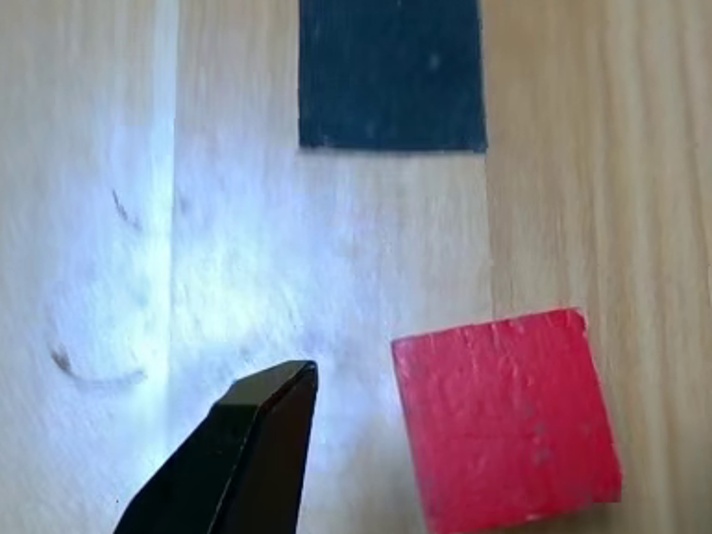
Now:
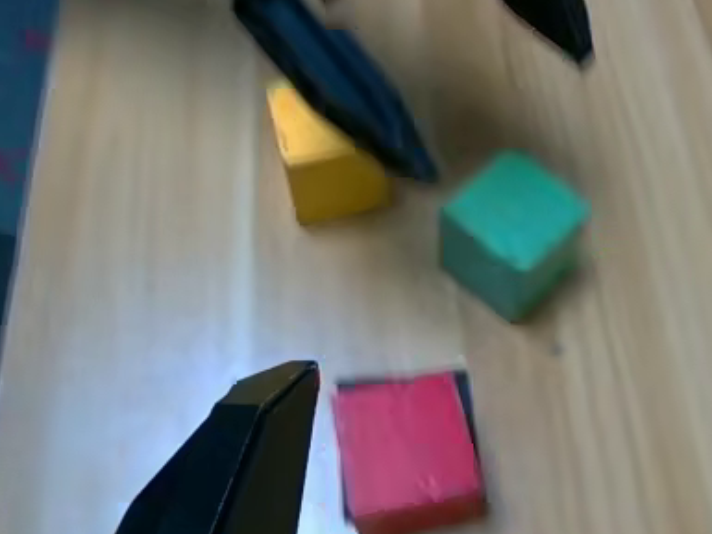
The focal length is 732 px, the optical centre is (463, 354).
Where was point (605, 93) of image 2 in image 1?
out of view
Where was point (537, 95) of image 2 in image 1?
out of view
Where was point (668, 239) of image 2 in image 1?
out of view
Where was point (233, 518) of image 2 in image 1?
on the gripper
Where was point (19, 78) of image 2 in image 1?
out of view
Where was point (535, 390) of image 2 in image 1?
out of view
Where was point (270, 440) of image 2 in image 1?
on the gripper
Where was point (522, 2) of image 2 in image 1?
out of view
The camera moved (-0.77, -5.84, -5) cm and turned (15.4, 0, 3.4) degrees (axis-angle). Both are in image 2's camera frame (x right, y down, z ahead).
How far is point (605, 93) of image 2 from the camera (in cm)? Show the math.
Same point in image 1: out of view, so can't triangulate
Depth ≈ 33.7 cm
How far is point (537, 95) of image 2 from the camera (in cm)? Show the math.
Same point in image 1: out of view, so can't triangulate
Depth ≈ 33.6 cm
